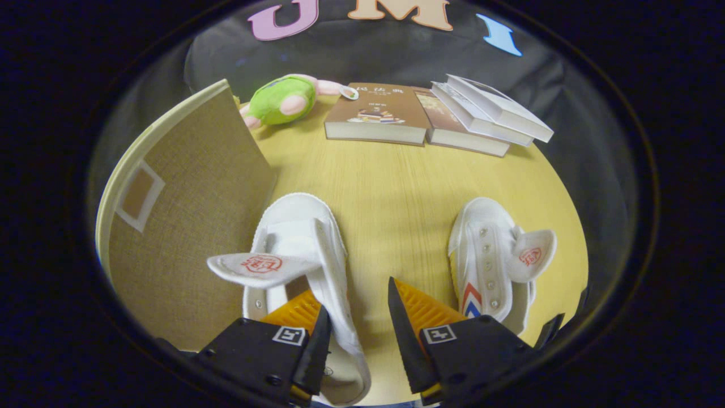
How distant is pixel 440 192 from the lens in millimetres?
232

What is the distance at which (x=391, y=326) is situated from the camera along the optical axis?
147mm

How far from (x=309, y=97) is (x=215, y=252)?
306 mm

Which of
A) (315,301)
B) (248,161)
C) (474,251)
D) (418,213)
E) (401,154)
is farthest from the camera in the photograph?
(401,154)

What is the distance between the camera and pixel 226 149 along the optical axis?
126mm

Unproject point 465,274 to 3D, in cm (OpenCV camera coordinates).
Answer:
(8.5, 6.2, 13.5)

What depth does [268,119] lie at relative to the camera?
0.854 ft

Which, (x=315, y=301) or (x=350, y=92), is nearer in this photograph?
(x=315, y=301)

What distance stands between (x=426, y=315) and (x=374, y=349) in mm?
102

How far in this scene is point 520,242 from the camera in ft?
0.354

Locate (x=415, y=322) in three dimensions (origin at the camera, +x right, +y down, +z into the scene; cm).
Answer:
(2.6, 6.9, 8.1)

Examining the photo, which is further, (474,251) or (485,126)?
(485,126)

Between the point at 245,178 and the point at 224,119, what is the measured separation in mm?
77

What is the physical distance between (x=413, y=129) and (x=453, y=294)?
265 millimetres

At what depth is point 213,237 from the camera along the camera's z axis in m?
0.115

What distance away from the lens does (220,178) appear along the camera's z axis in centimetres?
12.4

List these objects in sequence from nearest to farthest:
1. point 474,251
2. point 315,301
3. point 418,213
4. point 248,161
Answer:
point 315,301, point 474,251, point 248,161, point 418,213

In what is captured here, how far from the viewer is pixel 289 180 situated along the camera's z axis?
24.2cm

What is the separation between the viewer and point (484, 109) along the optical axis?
24.9cm

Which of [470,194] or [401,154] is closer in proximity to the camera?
[470,194]

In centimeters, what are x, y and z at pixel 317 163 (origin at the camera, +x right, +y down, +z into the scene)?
(-7.3, -8.1, 26.0)

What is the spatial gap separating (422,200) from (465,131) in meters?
0.178

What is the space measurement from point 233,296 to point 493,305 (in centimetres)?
22.4
